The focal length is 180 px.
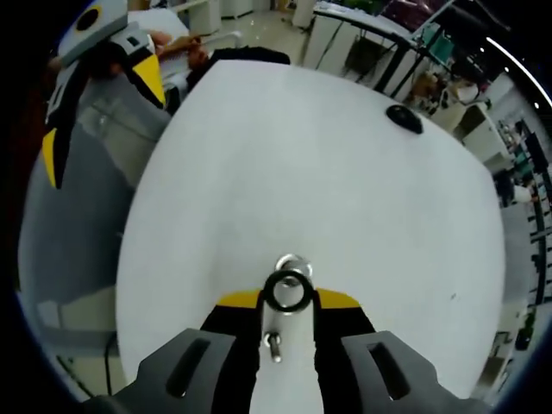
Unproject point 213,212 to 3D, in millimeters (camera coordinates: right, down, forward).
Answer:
(-84, 2, 214)

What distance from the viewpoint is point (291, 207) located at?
0.23 meters

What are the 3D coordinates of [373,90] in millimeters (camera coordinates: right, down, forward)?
(228, -300, 344)

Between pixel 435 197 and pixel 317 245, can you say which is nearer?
pixel 317 245

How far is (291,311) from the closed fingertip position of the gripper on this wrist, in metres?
0.01

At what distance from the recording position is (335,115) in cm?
29.0

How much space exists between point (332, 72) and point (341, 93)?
5.632 feet

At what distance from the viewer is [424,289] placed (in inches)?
8.27

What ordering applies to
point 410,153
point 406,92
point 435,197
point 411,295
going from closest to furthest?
point 411,295 → point 435,197 → point 410,153 → point 406,92

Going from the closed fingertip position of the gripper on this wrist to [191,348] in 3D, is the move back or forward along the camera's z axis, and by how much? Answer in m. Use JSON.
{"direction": "back", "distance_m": 0.080}

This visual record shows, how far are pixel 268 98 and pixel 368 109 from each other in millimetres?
208

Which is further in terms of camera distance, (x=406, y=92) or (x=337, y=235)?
(x=406, y=92)

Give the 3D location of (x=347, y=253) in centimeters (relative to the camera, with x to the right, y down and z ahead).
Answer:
(8.2, 5.3, 21.7)

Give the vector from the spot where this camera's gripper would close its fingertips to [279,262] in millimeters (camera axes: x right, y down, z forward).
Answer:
(-7, -3, 76)

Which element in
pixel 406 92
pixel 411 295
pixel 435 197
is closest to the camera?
pixel 411 295

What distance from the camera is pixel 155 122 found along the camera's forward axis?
23.9cm

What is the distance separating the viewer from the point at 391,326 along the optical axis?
0.19 metres

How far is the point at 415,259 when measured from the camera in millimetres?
224

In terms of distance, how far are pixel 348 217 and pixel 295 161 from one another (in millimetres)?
106

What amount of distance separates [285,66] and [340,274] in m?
0.44

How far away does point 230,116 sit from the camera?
0.27 metres

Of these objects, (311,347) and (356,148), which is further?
(356,148)

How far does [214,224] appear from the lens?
8.26 inches

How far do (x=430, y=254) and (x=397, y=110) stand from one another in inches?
11.85

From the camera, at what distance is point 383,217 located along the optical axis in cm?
23.7

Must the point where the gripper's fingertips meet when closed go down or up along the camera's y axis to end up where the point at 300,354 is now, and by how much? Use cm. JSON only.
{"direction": "down", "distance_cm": 11.2}

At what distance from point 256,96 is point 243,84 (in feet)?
0.17
